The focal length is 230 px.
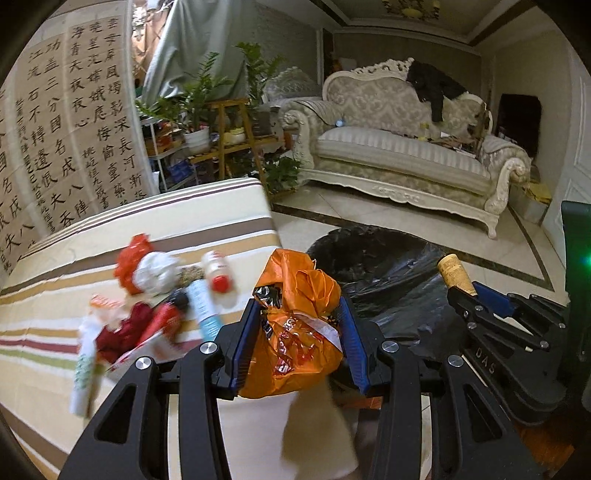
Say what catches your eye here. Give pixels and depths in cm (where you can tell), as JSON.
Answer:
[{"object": "striped tablecloth", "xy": [40, 332]}, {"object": "black-lined trash bin", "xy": [380, 273]}, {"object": "calligraphy screen", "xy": [62, 122]}, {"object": "crumpled orange plastic bag", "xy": [295, 332], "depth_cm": 9.8}]

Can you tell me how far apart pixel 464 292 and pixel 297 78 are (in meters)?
3.903

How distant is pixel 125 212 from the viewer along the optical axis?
35.8cm

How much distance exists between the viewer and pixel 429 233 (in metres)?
1.284

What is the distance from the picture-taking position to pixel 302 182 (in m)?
1.753

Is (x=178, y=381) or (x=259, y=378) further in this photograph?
(x=259, y=378)

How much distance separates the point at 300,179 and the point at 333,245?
1.415m

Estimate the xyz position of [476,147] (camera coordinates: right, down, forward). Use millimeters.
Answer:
(1357, -717, 1201)

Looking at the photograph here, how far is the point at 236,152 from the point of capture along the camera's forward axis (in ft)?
4.259

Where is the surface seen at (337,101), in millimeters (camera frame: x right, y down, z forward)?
(385, -1301, 1808)

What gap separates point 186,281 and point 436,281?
0.351m

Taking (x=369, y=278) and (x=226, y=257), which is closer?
(x=226, y=257)

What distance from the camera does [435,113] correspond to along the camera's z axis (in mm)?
1405

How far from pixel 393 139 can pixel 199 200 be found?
1.392m

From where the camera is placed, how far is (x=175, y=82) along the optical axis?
3.200 ft

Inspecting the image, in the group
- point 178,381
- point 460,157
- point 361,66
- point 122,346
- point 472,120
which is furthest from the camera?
point 361,66

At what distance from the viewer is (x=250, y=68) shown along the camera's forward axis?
3.315 ft

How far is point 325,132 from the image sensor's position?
4.896 feet
